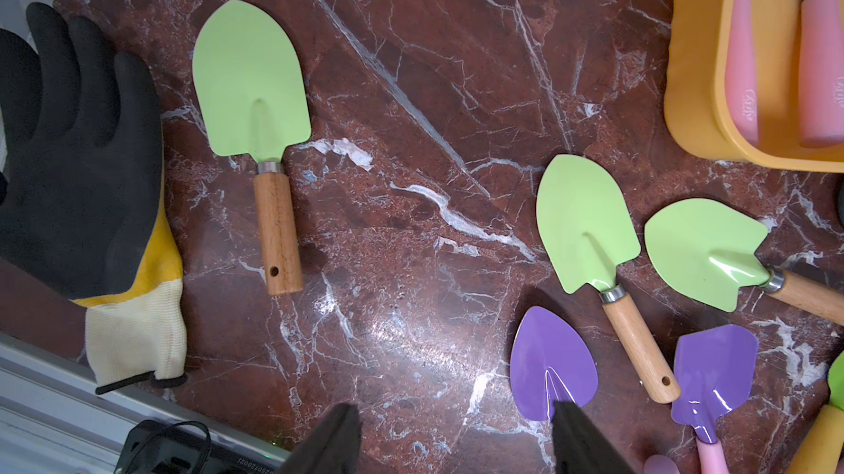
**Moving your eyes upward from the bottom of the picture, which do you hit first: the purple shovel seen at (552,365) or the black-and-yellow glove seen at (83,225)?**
the purple shovel

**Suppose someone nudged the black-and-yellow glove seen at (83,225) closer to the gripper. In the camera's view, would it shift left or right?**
right

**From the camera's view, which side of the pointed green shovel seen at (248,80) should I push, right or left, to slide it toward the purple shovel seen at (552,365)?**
left

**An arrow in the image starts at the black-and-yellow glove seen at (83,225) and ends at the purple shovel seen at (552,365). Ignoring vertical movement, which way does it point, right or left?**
right

